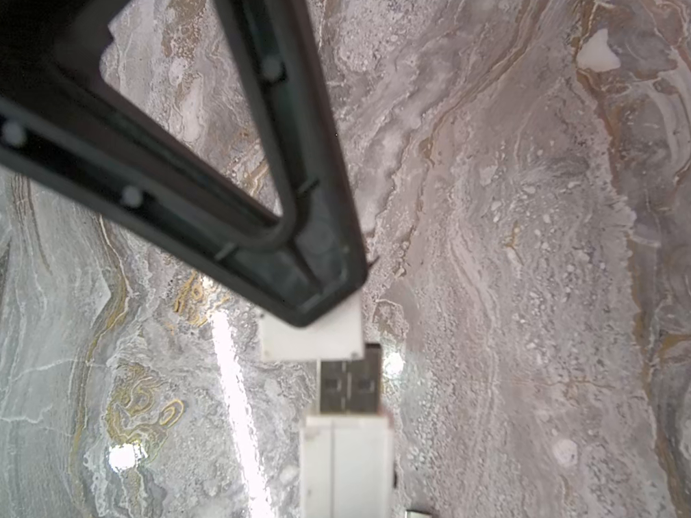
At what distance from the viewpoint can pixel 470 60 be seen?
9.72 inches

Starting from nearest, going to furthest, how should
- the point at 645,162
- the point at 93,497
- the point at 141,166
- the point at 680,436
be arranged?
the point at 141,166, the point at 680,436, the point at 645,162, the point at 93,497

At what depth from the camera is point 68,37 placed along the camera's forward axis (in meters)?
0.07

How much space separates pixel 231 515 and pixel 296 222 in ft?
0.66

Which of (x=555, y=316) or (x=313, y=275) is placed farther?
(x=555, y=316)

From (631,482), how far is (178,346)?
223 mm

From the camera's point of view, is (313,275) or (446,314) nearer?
(313,275)

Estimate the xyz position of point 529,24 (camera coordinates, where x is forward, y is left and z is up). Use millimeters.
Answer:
(244, -93, 110)

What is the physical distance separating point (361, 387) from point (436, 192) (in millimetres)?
159

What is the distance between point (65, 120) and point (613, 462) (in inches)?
8.63

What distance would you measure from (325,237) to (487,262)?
0.546ft

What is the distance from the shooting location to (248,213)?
7.4cm

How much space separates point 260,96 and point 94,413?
250 mm

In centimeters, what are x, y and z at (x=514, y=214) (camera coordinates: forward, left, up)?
(22.4, -8.1, 1.9)

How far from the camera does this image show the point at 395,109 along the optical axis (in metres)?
0.25

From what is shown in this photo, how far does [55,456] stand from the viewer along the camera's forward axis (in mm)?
252

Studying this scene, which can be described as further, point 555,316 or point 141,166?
point 555,316

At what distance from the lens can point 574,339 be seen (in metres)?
0.20

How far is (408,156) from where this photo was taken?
0.796ft

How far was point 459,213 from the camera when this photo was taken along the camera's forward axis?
23.0 centimetres

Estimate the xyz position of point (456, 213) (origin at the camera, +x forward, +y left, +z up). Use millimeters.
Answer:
(230, -54, 20)

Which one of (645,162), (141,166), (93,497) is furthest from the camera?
(93,497)

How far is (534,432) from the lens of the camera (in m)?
0.20
